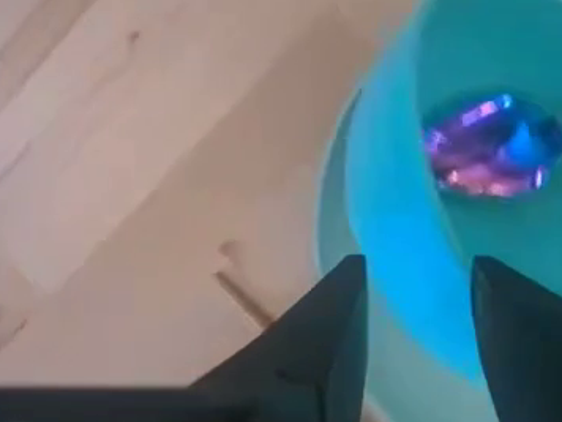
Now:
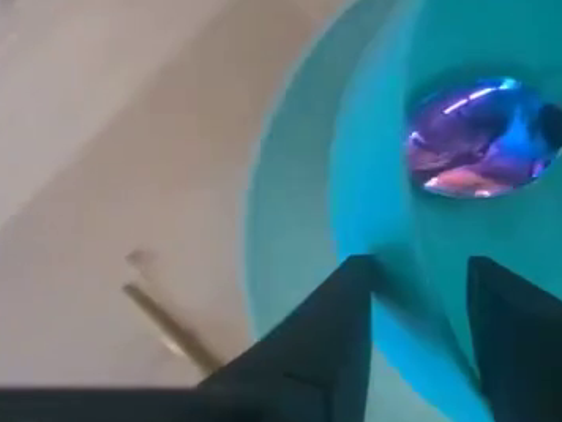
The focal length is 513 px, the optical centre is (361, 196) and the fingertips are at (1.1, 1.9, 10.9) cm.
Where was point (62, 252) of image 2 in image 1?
[166, 243]
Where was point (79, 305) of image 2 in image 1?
[179, 289]
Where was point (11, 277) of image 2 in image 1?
[126, 264]
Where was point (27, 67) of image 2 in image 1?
[146, 91]
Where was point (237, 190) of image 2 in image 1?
[310, 189]
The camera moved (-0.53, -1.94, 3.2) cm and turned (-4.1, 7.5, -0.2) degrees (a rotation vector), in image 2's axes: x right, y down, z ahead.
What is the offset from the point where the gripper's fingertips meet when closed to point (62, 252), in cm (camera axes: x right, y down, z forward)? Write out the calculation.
In image 1: (166, 243)
Lens distortion: small
Without the rotation = (166, 243) rotated by (4.1, -7.5, 0.2) degrees = (86, 207)
Disparity in y = 207 - 252 = -45 px
Pixels from centre = 207 - 196 = 11 px
Depth = (focal length · move down - pixels from centre · move ahead) / disparity = (513 · (-1.94) - 11 · 3.2) / (-45) = (-995.22 - 35.2) / (-45) = -1030.42 / (-45) = 22.9 cm
Right of the camera ≈ -13.5 cm
Down from the camera ≈ 2.5 cm
Offset = (right, down, depth) - fingertips = (-13.5, 2.5, 22.9) - (1.1, 1.9, 10.9) = (-14.6, 0.6, 12.0) cm
Is that point where the fingertips would close? no
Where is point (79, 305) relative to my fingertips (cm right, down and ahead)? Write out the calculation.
In image 1: (179, 289)
Lens distortion: small
Without the rotation = (179, 289) rotated by (4.1, -7.5, 0.2) degrees = (101, 255)
Disparity in y = 255 - 305 = -50 px
Pixels from centre = 255 - 196 = 59 px
Depth = (focal length · move down - pixels from centre · move ahead) / disparity = (513 · (-1.94) - 59 · 3.2) / (-50) = (-995.22 - 188.8) / (-50) = -1184.02 / (-50) = 23.7 cm
Right of the camera ≈ -13.2 cm
Down from the camera ≈ 5.1 cm
Offset = (right, down, depth) - fingertips = (-13.2, 5.1, 23.7) - (1.1, 1.9, 10.9) = (-14.3, 3.2, 12.8) cm
Is that point where the fingertips would close? no
